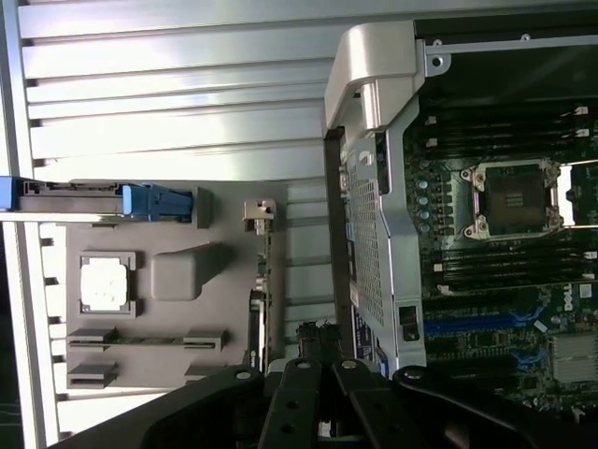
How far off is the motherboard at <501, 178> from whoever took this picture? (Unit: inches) 13.8 inches.
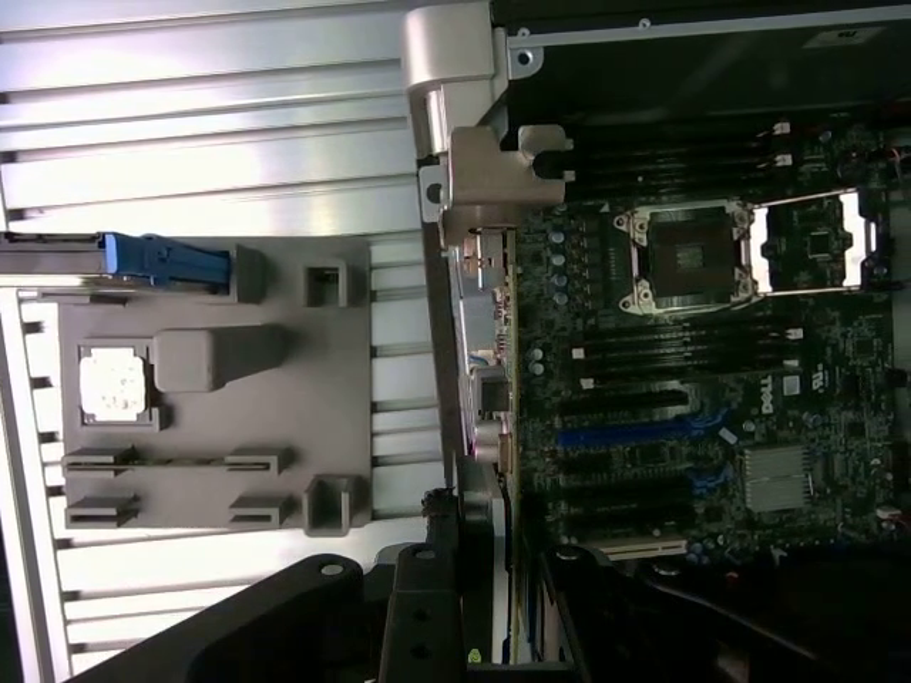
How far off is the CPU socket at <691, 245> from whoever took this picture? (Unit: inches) 14.9 inches.
